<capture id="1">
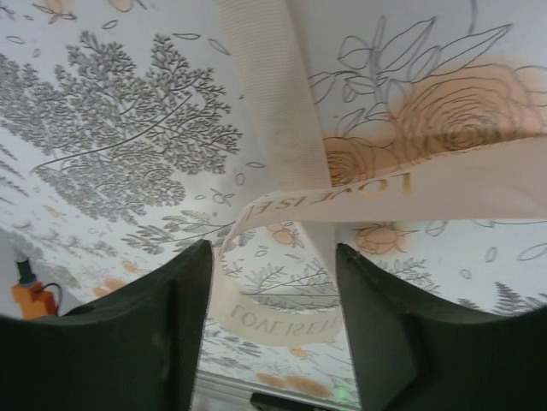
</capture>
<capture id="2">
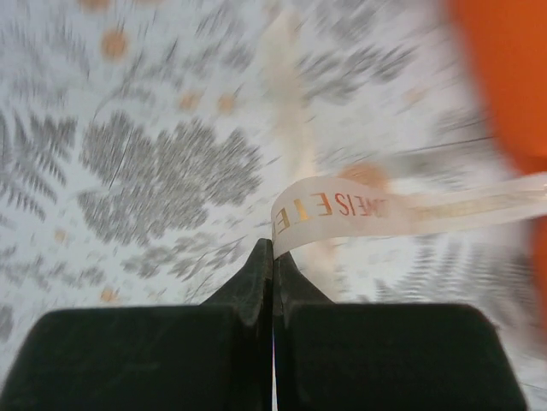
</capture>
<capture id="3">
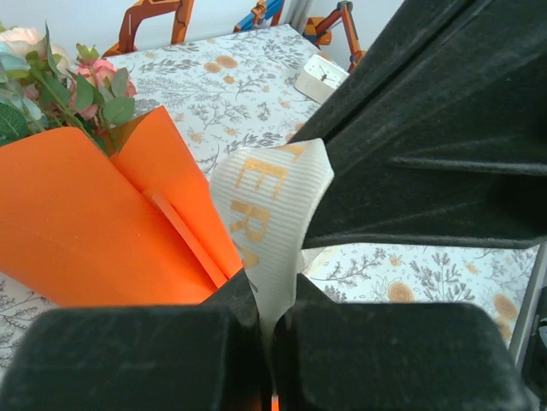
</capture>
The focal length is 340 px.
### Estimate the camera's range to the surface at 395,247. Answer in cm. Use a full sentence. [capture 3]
The camera sees the surface at 395,247 at a depth of 48.1 cm.

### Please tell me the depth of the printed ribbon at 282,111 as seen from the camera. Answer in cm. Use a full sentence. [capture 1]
The distance between the camera and the printed ribbon at 282,111 comes out to 11.8 cm.

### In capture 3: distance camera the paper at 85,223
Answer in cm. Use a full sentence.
Measured from the camera, the paper at 85,223 is 25.7 cm away.

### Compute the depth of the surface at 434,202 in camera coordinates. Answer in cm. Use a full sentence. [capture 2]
From the lens, the surface at 434,202 is about 25.5 cm away.

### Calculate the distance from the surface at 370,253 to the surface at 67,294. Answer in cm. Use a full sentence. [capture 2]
Measured in 3D, the distance from the surface at 370,253 to the surface at 67,294 is 26.7 cm.

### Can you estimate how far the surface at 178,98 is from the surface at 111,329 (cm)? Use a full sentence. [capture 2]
The real-world distance between the surface at 111,329 and the surface at 178,98 is approximately 24.5 cm.

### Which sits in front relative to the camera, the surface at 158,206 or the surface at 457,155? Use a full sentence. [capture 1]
Between the surface at 158,206 and the surface at 457,155, the one that comes first in depth is the surface at 457,155.

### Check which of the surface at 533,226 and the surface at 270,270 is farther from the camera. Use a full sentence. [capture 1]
Between the surface at 533,226 and the surface at 270,270, the greater distance from the camera belongs to the surface at 270,270.

